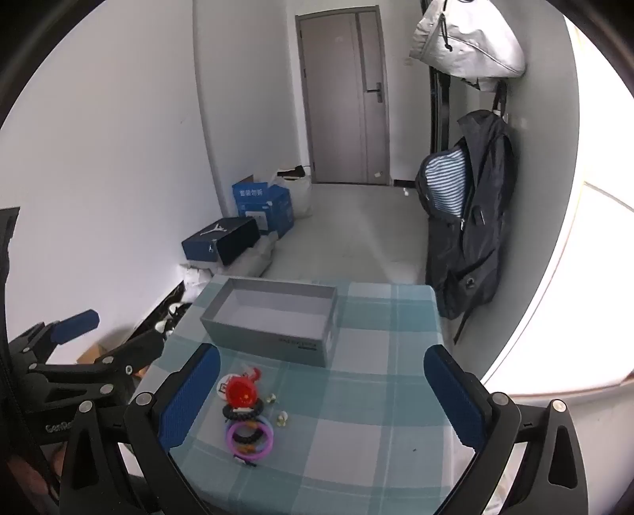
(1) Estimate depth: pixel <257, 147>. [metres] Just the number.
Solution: 1.603
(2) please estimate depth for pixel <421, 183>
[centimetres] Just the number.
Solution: 39.9
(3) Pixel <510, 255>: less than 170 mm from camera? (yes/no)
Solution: No
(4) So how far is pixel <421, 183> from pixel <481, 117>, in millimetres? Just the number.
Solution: 211
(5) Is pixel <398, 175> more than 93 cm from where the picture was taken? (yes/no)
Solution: Yes
